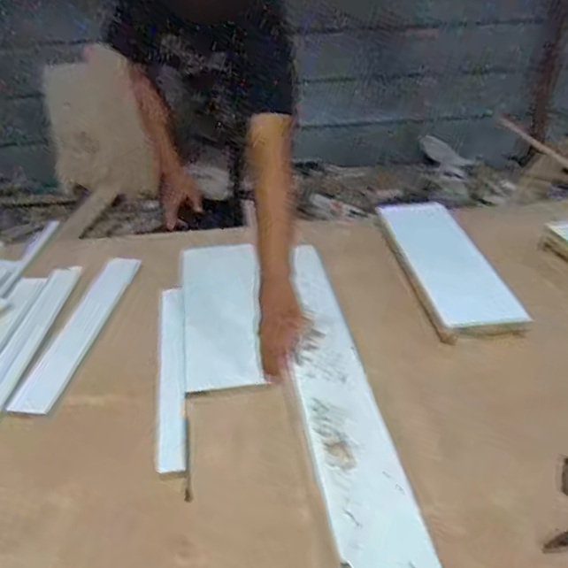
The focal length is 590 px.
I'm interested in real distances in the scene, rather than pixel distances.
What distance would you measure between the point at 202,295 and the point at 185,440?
401 millimetres

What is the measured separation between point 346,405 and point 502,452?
0.244 meters

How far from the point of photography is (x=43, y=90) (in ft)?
8.637

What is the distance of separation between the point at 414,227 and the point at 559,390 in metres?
0.490

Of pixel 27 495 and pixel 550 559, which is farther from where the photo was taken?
pixel 27 495

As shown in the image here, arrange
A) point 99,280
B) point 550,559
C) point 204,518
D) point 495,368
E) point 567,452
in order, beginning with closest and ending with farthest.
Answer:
point 550,559
point 204,518
point 567,452
point 495,368
point 99,280

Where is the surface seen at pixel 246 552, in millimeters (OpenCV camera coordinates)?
(-49, 347, 765)

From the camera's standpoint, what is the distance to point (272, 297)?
1.034m

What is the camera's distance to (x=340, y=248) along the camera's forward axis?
1313mm

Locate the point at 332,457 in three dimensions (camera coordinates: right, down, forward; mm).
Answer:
(69, 248, 845)

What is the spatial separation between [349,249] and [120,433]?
0.641 meters

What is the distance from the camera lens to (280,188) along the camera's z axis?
109.4 centimetres

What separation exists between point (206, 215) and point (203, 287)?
327mm

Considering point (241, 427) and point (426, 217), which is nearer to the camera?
point (241, 427)

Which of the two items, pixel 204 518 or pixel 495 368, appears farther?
pixel 495 368

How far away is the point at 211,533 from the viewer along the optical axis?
0.782 meters

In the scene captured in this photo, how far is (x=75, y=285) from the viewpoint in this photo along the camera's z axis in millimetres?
1218

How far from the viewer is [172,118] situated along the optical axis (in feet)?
5.108

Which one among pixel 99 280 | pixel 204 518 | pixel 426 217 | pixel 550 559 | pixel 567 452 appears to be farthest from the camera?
pixel 426 217

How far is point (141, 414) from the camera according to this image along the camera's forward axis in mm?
929

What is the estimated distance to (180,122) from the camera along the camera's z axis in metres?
1.541

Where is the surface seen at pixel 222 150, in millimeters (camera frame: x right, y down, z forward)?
(-158, -343, 1526)

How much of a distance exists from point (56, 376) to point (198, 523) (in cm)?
38.2
